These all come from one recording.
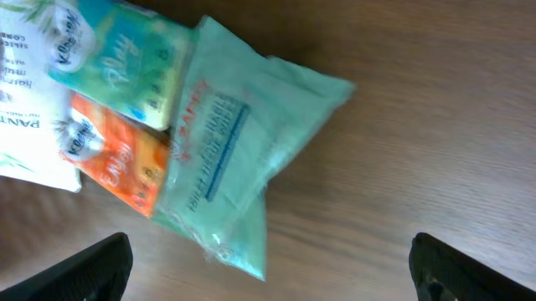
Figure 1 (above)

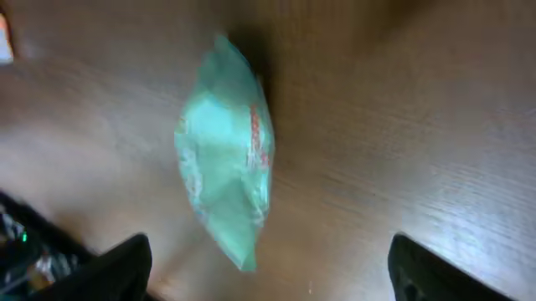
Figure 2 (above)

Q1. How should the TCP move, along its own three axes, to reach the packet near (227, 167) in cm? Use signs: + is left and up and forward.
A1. (2.0, 0.5, 5.1)

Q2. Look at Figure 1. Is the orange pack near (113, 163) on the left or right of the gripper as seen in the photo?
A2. left

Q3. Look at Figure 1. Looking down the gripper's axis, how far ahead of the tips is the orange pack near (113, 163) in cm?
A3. 7.3

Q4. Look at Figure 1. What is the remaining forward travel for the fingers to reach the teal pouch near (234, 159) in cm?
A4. 4.2

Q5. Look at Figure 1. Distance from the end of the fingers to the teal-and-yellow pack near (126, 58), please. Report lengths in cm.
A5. 11.5

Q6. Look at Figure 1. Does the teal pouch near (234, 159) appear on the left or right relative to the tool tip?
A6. left

